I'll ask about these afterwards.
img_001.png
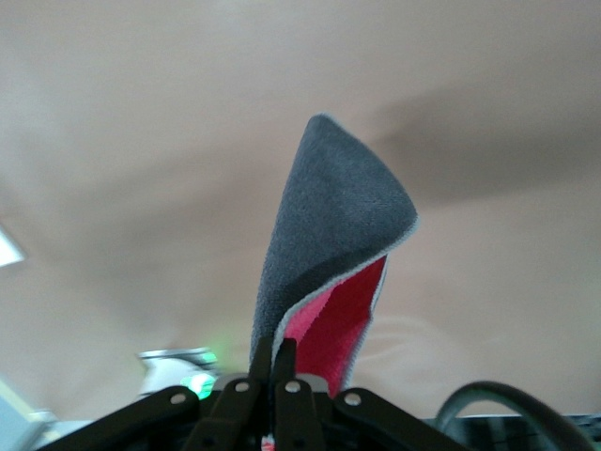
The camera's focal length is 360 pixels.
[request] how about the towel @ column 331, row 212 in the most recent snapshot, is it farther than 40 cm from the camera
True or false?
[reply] false
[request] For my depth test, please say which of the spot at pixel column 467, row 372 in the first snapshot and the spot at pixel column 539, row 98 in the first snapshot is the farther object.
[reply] spot at pixel column 467, row 372 in the first snapshot
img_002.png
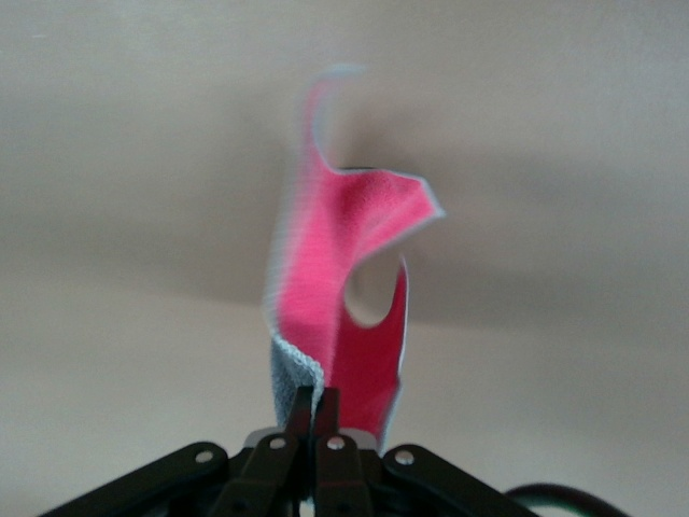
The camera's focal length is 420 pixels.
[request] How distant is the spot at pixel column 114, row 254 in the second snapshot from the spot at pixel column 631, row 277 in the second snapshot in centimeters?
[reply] 46.9
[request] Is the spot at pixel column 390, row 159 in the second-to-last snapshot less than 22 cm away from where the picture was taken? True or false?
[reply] false
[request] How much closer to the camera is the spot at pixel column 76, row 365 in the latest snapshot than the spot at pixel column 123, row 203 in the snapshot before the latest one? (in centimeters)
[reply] 23.3
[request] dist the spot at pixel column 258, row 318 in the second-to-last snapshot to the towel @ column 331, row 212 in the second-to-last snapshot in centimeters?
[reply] 8.0
